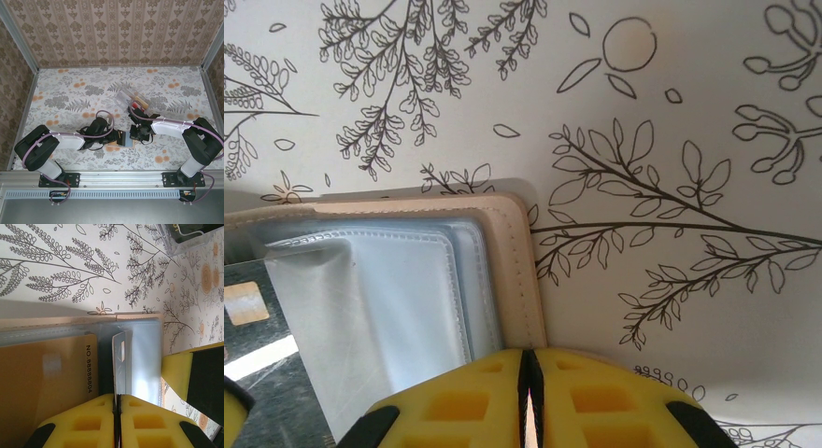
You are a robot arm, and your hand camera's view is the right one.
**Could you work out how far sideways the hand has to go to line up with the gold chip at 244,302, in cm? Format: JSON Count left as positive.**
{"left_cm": 8.1}

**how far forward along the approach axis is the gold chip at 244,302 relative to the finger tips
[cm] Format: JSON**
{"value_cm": 1.5}

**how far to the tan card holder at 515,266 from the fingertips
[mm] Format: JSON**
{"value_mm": 28}

